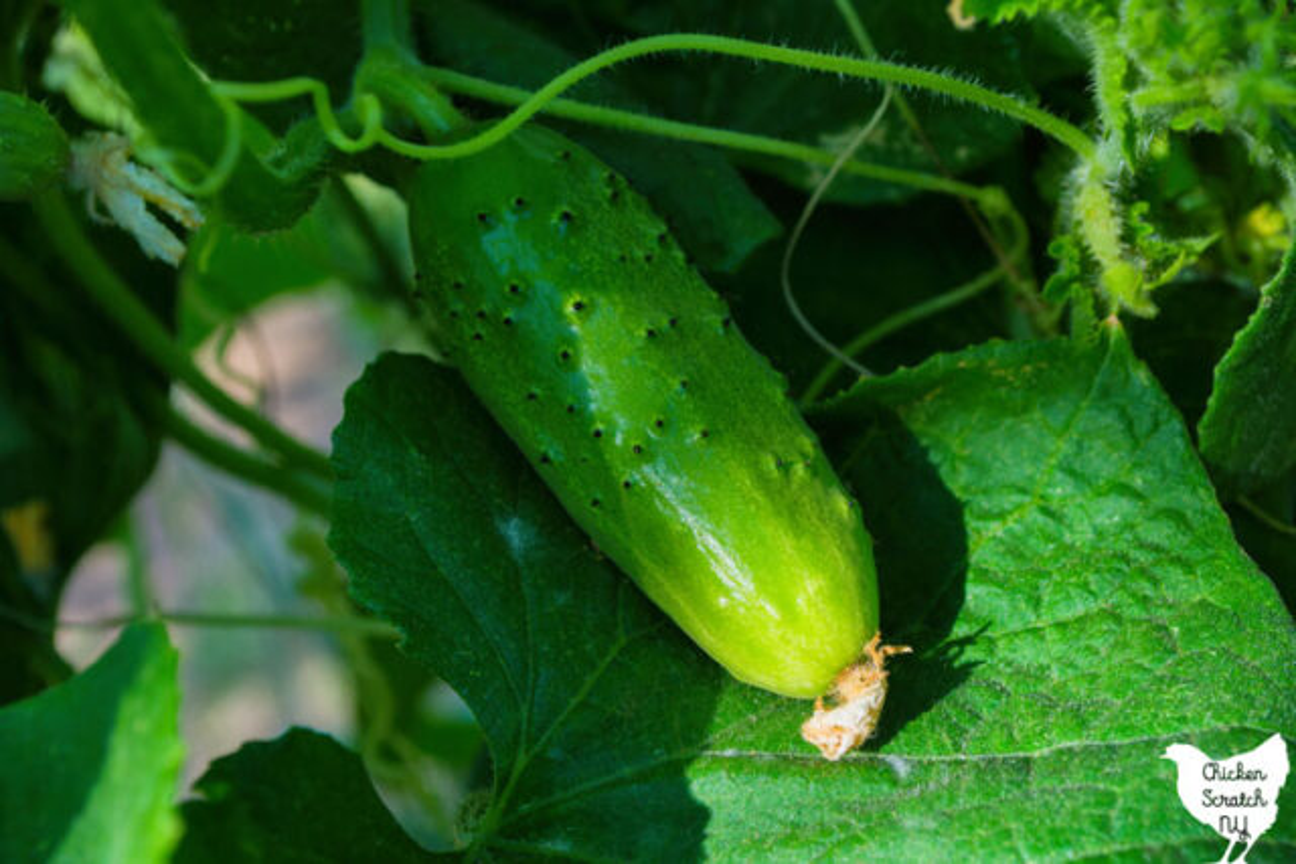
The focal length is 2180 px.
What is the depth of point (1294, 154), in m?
0.363
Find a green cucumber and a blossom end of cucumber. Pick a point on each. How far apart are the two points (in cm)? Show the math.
Green cucumber: pixel (644, 405), depth ≈ 38.0 cm
Blossom end of cucumber: pixel (851, 703), depth ≈ 37.2 cm
Difference in the image plane ≈ 6.2 cm
Depth difference = 38.0 − 37.2 = 0.8 cm
Straight-line distance = √(difference in the image plane² + depth difference²) = √(6.2² + 0.8²) = 6.3 cm
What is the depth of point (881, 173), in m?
0.438
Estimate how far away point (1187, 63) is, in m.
0.357
